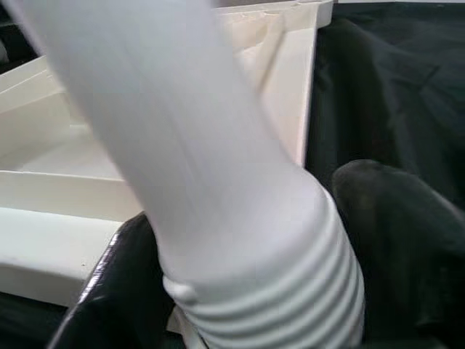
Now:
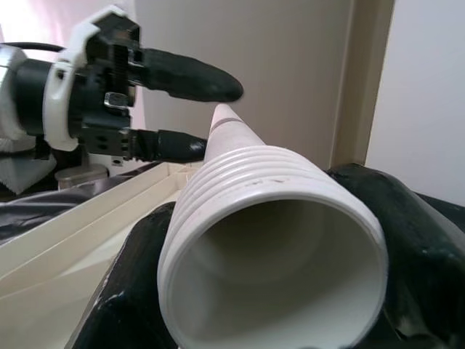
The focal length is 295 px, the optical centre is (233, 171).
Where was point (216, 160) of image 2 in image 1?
moved
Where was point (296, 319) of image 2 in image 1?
out of view
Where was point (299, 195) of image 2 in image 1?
moved
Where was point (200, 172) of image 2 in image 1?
moved
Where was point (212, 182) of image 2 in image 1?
moved
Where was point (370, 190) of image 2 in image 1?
on the gripper
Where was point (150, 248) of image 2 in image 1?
on the gripper
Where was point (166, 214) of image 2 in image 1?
on the gripper
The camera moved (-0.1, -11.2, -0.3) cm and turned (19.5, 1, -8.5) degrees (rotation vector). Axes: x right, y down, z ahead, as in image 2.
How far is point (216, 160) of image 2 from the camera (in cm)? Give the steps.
Match in image 1: it moved, so can't triangulate
Estimated depth ≈ 6.9 cm
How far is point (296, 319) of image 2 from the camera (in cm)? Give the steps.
Match in image 1: out of view, so can't triangulate
Estimated depth ≈ 6.5 cm
